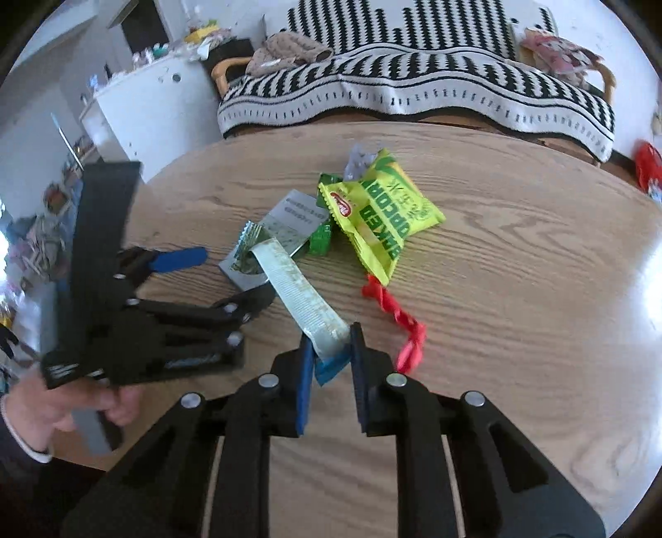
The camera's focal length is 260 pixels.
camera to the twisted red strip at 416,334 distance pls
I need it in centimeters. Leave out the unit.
14
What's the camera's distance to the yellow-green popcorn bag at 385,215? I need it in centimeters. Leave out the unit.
15
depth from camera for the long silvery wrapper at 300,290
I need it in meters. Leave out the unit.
0.13
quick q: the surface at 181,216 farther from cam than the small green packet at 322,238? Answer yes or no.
yes
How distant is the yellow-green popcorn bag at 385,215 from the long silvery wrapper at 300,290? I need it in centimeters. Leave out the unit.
7
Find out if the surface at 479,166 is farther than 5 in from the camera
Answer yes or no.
yes
